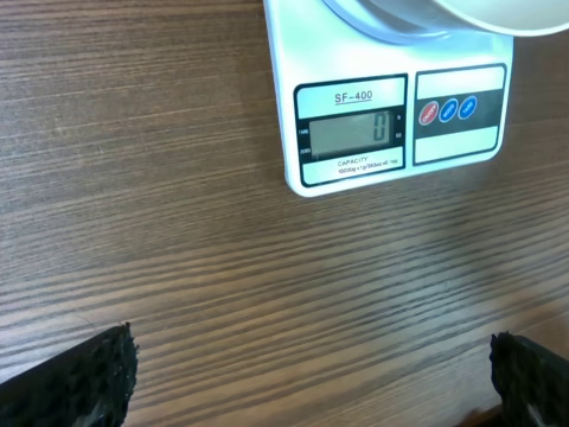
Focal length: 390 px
Could you estimate how far the scale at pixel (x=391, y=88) is from the camera?
21.3 centimeters
can u tell if the scale is left or right of gripper
Right
In the wrist cam, what up/down offset separates the end effector's pointing axis from the scale?
Up by 4.1 centimeters
